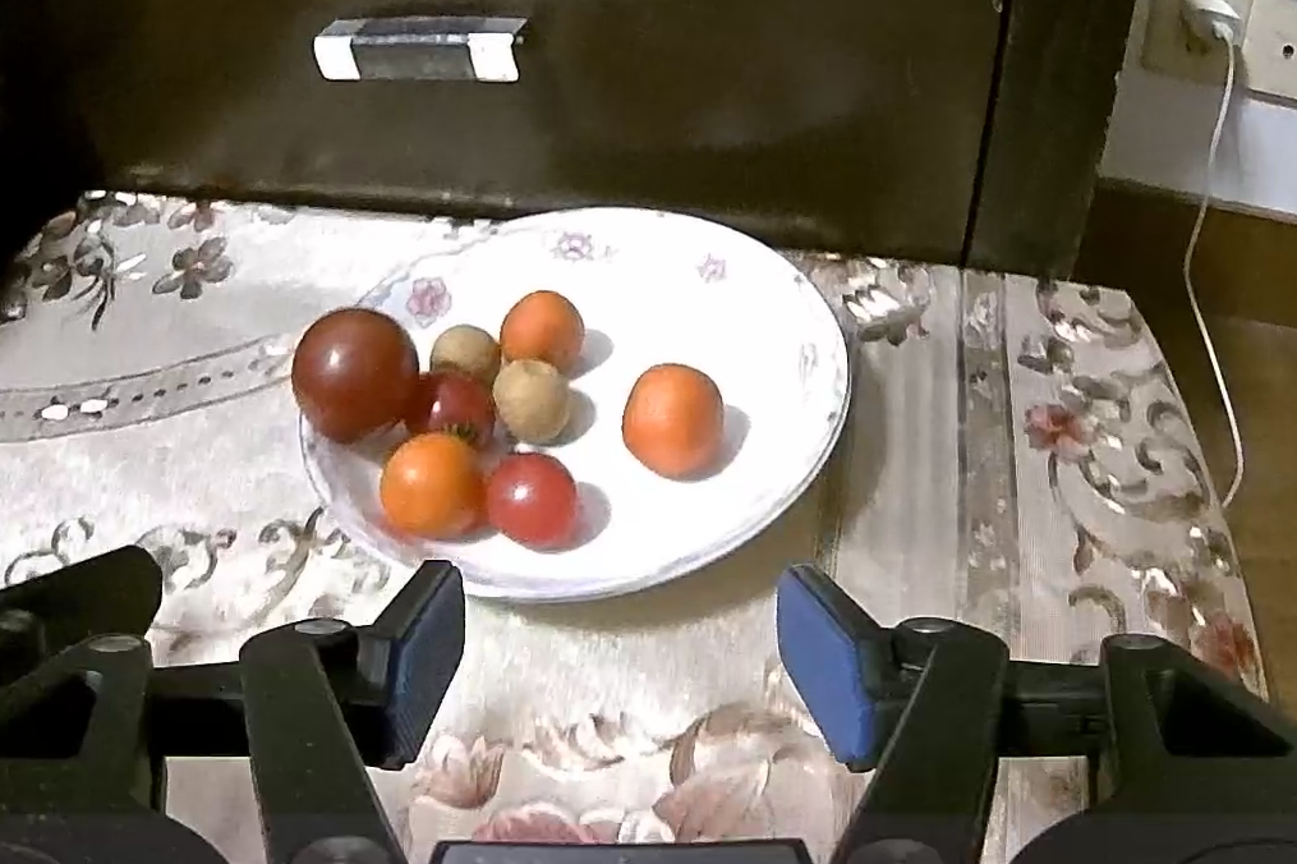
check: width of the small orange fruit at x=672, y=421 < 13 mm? No.
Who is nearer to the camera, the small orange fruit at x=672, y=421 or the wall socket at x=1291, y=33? The small orange fruit.
